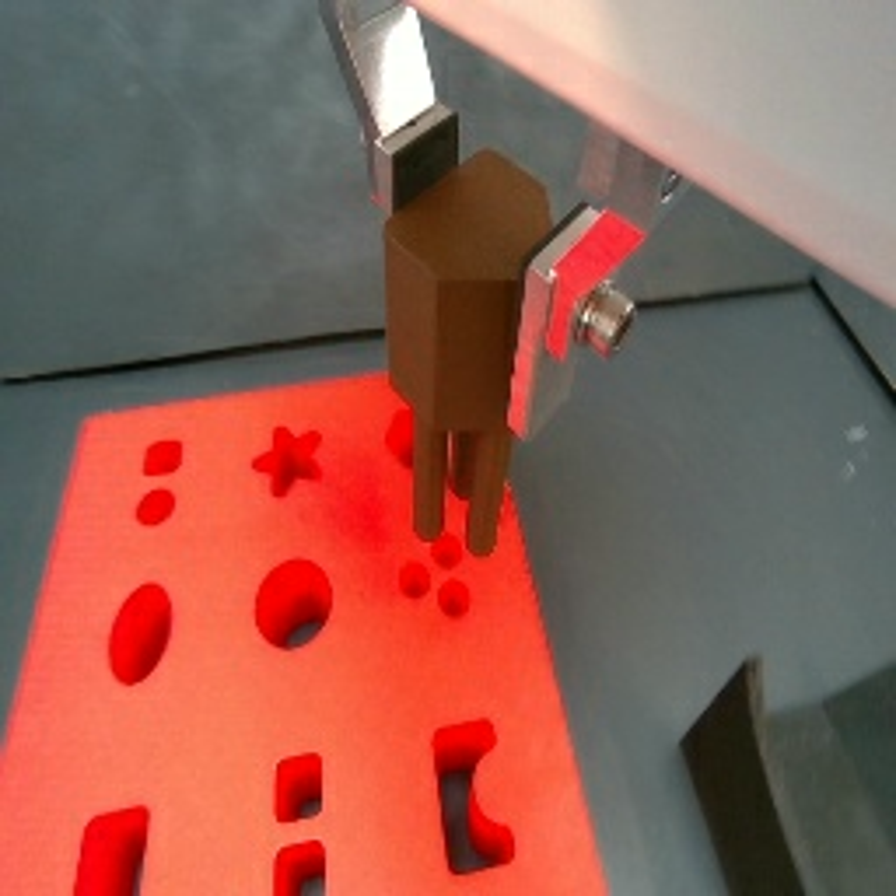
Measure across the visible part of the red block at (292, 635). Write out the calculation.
Actual size ≈ 23.0 cm
Opposite edges: (33, 635), (544, 635)
Apparent size = 544 - 33 = 511 px
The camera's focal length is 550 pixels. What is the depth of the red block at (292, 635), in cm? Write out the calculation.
Depth = focal length · actual size / apparent size = 550 · 23.0 / 511 = 24.8 cm
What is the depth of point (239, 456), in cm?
29.4
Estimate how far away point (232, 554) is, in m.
0.265
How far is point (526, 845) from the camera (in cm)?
20.6
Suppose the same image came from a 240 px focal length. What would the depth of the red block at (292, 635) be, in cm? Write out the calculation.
Depth = focal length · actual size / apparent size = 240 · 23.0 / 511 = 10.8 cm
